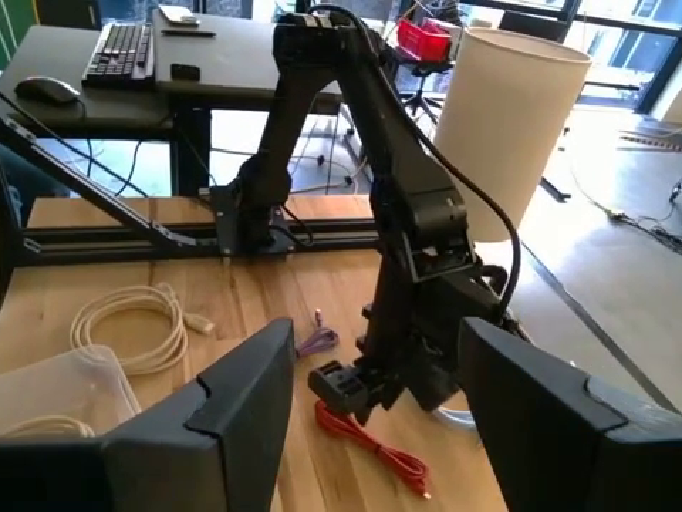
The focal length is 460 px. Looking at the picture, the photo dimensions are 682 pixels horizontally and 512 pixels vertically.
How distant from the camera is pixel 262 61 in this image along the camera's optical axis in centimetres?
115.2

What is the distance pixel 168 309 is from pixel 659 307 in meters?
2.557

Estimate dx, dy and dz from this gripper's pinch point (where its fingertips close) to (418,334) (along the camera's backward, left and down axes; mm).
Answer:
(-320, -62, 55)

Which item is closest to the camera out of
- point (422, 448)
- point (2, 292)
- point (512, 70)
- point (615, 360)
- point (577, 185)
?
point (512, 70)

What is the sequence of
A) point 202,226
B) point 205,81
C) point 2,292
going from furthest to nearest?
1. point 205,81
2. point 202,226
3. point 2,292

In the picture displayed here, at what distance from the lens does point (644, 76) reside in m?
4.638

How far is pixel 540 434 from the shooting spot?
72mm

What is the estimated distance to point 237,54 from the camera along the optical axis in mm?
1155

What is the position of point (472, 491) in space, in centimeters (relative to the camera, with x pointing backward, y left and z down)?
(-53.6, -15.4, 27.6)

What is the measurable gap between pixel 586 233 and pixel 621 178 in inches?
41.95

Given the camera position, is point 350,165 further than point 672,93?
No

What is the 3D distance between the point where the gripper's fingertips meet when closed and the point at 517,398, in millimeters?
37

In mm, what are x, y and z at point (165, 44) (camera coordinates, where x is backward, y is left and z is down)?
(-1126, 433, -521)

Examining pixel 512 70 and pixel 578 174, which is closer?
pixel 512 70

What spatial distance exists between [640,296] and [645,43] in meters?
3.344

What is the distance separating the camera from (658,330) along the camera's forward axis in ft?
7.256

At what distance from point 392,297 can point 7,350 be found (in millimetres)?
495

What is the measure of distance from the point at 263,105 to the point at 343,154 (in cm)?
214.2

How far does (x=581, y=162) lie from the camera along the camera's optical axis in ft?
12.003

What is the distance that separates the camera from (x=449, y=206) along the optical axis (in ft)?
1.353

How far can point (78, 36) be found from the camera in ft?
4.247

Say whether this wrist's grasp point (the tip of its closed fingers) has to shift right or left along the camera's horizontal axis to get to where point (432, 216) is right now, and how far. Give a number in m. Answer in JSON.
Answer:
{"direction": "right", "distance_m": 0.070}

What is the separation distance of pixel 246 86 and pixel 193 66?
5.89 inches

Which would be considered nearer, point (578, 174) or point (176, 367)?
point (176, 367)

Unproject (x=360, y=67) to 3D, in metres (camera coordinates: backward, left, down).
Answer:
(-0.434, -0.018, -0.178)

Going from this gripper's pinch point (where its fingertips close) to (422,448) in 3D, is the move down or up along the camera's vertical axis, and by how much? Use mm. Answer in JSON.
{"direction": "down", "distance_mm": 221}

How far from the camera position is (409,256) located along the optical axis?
40.1 cm
